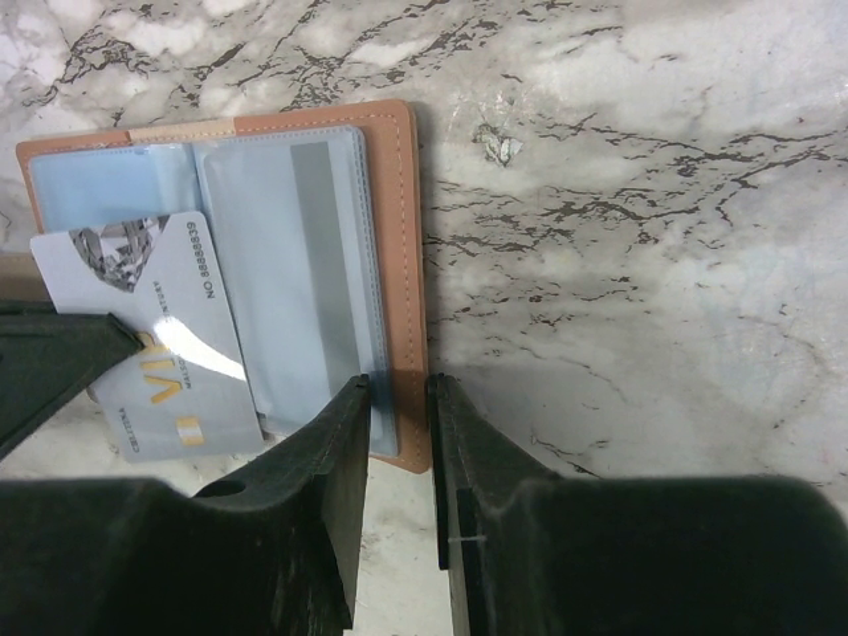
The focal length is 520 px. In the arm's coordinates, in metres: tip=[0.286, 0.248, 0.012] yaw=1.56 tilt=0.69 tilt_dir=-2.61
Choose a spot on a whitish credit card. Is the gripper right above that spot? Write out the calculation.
Whitish credit card: pixel (178, 400)
Spot straight below the gripper: (407, 389)
Error right in the picture ≈ -0.085 m
Error up in the picture ≈ -0.015 m
Picture right, in the arm's axes = (cos(yaw), sin(yaw)) = (cos(1.56), sin(1.56)) = (0.011, 1.000)
Picture up, in the arm's axes = (-sin(yaw), cos(yaw)) = (-1.000, 0.011)
Move = error right × picture right + error up × picture up = -0.085 × (0.011, 1.000) + (-0.015) × (-1.000, 0.011) = (0.014, -0.085) m
Goal = tip + move = (0.286, 0.248) + (0.014, -0.085) = (0.300, 0.163) m
Length of the move = √(0.014² + (-0.085)²) = 0.086 m
Lined up (within 0.02 m)? 0.086 ≥ 0.02, so no
